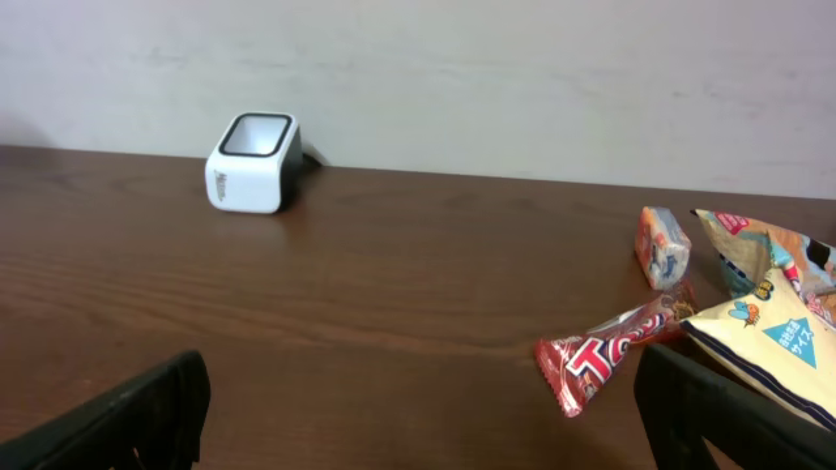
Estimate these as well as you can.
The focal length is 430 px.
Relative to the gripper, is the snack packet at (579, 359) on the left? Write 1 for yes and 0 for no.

0

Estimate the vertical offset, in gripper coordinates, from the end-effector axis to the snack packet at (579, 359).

down: 5.6 inches

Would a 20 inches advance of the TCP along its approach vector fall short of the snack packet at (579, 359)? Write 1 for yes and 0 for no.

0

